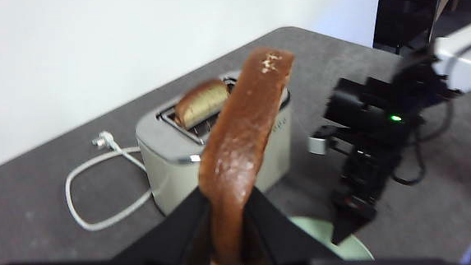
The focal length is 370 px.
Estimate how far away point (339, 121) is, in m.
0.507
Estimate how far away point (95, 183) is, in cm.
74.1
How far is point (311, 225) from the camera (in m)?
0.587
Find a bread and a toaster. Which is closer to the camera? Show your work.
Bread: at (233, 153), depth ≈ 10.7 cm
Toaster: at (171, 147), depth ≈ 52.6 cm
Compare the depths: 10.7 < 52.6
Closer: bread
